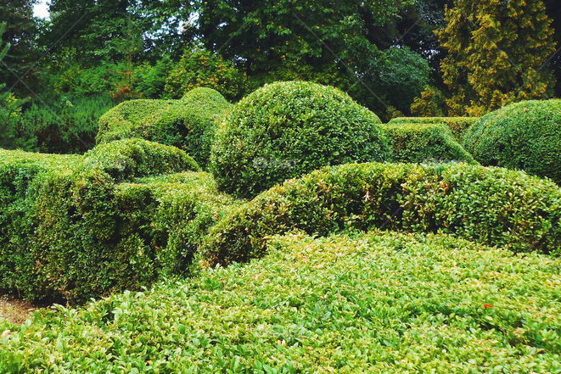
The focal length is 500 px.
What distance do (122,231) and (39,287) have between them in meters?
1.79

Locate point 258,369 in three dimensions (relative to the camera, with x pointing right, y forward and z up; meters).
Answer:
(-0.09, 2.08, -0.76)

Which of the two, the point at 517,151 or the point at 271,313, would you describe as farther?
the point at 517,151

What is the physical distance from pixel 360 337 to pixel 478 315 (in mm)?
738

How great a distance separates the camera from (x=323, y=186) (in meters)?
4.61

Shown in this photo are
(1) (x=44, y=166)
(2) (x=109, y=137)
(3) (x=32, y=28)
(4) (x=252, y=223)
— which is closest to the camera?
(4) (x=252, y=223)

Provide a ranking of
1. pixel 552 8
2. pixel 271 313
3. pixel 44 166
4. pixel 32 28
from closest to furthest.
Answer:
1. pixel 271 313
2. pixel 44 166
3. pixel 32 28
4. pixel 552 8

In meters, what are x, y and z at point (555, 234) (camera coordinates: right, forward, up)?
(2.16, 4.03, -0.37)

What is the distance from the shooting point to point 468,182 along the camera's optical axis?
453cm

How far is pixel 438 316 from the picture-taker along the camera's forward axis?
2.64 metres

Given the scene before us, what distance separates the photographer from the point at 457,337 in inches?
93.3

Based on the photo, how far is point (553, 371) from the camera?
2.18 meters

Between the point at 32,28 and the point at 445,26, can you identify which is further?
the point at 445,26

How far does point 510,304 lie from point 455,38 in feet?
70.0

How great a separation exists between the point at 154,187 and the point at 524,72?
19223mm

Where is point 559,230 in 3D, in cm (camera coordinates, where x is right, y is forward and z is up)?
(218, 402, -34)

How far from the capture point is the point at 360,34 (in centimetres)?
2126

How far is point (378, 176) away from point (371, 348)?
262 cm

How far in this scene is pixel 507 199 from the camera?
4284 millimetres

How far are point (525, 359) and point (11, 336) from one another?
227cm

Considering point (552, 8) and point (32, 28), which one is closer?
point (32, 28)

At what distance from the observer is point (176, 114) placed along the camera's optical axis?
37.9 ft

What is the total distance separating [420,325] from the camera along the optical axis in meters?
2.58
